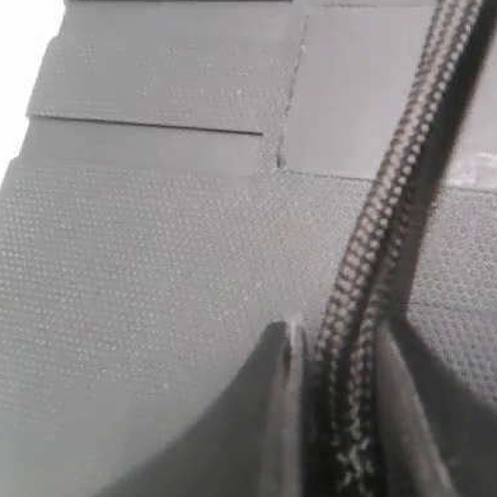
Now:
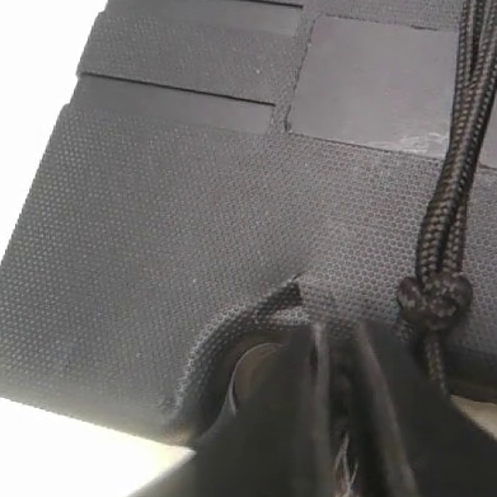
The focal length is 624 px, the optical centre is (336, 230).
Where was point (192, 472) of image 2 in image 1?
on the gripper
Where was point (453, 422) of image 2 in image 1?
on the gripper
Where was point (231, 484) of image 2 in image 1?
on the gripper
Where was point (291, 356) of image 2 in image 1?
on the gripper
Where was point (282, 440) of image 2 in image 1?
on the gripper
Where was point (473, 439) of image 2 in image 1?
on the gripper
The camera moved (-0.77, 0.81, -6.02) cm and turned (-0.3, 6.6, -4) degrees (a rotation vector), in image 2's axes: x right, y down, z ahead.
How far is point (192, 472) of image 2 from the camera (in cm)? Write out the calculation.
In image 1: it moves with the camera, so can't triangulate
Depth by eye: about 6.7 cm
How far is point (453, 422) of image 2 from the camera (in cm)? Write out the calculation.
In image 1: it moves with the camera, so can't triangulate
Depth by eye: about 7.8 cm
